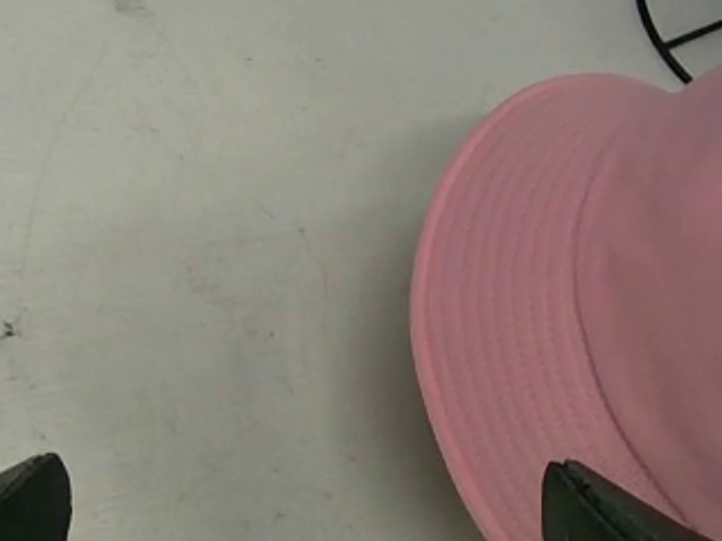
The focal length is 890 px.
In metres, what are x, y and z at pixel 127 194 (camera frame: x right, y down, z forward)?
(-0.102, -0.032, 0.390)

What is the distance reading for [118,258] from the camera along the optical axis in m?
0.38

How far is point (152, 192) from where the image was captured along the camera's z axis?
39.5cm

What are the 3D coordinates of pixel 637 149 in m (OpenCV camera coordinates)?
(0.088, -0.038, 0.291)

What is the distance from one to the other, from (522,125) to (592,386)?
4.51 inches

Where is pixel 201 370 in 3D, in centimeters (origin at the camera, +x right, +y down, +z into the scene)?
(-6.7, 4.2, 37.1)

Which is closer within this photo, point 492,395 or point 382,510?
point 492,395

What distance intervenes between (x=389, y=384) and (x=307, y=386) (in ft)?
0.13

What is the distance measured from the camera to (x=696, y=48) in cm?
56.8

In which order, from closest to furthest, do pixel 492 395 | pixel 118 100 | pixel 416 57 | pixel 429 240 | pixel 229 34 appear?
1. pixel 492 395
2. pixel 429 240
3. pixel 118 100
4. pixel 229 34
5. pixel 416 57

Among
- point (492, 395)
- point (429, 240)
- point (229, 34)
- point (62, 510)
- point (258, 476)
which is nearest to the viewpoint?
point (62, 510)

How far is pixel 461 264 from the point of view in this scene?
0.32 metres

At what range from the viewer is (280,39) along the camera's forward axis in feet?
1.49

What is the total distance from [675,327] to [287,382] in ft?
0.59

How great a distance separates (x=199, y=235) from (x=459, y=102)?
6.53 inches

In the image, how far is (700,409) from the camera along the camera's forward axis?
0.816 feet

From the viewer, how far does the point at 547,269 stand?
0.30 metres

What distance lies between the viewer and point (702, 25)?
57.8 centimetres

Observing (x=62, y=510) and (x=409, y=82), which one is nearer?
(x=62, y=510)

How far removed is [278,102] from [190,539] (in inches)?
8.36

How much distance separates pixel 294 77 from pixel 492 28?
0.424 feet

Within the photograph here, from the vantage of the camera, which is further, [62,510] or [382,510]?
[382,510]

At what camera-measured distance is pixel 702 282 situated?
24.7cm
